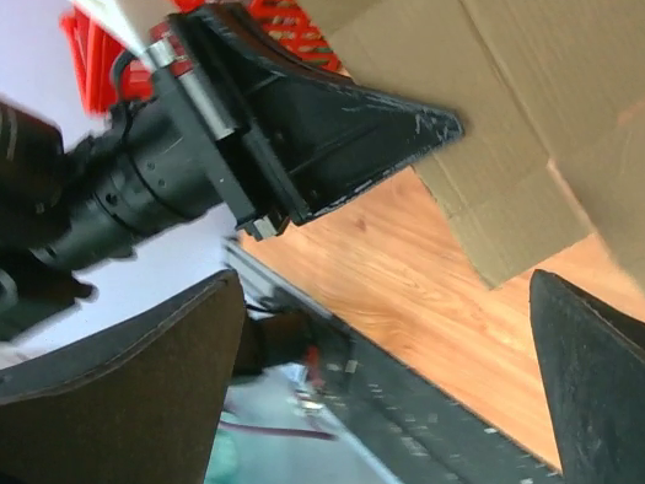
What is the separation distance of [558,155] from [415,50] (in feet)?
0.265

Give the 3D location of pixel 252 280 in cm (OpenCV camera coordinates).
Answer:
(-10.3, 5.8, 82.4)

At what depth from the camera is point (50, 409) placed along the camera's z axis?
0.071 metres

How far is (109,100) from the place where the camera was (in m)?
0.449

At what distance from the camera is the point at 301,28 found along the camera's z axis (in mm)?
483

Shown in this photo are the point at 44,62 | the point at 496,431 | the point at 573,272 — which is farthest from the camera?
the point at 44,62

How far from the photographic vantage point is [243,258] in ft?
2.822

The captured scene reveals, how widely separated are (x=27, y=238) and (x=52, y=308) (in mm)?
54

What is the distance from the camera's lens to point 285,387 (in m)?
0.741

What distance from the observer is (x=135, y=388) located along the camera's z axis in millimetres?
92

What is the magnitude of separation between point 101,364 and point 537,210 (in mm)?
206

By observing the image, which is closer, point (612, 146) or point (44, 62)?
point (612, 146)

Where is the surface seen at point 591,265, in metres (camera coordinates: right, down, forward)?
(0.169, 0.015, 0.313)

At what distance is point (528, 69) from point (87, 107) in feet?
1.204

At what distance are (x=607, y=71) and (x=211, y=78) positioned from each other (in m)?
0.168

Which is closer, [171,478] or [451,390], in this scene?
[171,478]

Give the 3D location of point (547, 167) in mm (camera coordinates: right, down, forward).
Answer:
(104, -34, 232)

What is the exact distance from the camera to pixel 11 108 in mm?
224

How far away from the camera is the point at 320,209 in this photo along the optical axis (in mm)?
239

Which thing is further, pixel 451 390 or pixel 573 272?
pixel 451 390

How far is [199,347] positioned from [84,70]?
1.485 ft

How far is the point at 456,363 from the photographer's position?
43.7 cm

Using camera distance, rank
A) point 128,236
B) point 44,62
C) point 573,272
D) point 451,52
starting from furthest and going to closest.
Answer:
point 44,62 → point 573,272 → point 128,236 → point 451,52
